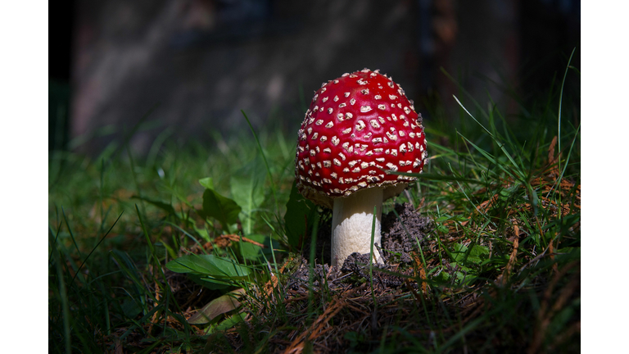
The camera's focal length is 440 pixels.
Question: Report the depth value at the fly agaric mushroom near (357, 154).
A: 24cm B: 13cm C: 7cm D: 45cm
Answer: A: 24cm

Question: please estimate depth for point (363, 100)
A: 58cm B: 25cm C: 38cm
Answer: B: 25cm

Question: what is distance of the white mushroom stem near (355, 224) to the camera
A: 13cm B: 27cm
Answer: B: 27cm

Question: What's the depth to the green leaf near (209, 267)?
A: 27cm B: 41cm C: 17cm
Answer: A: 27cm

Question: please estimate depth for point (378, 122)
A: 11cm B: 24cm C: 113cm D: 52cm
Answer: B: 24cm

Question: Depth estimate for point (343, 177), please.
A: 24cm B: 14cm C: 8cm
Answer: A: 24cm

